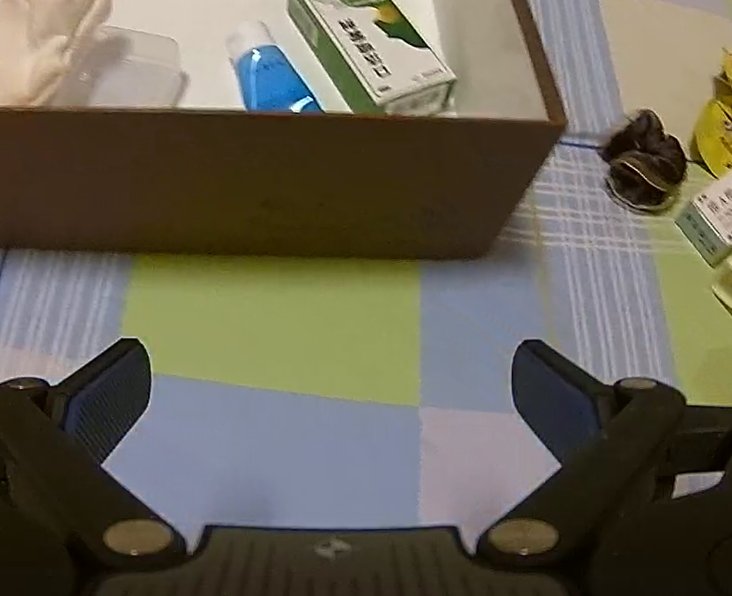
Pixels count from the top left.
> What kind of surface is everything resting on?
Everything rests on a patchwork-style cloth with blue, green and pale checked and striped patches.
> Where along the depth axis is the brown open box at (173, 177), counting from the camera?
10 inches.
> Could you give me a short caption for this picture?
A black two-fingered gripper reaches toward an open box of small items on a patterned cloth.
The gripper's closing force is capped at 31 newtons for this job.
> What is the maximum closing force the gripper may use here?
The gripper may close with at most 31 newtons of force.
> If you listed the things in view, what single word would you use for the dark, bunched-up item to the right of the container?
Scrunchie
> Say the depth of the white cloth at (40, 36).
12 inches.
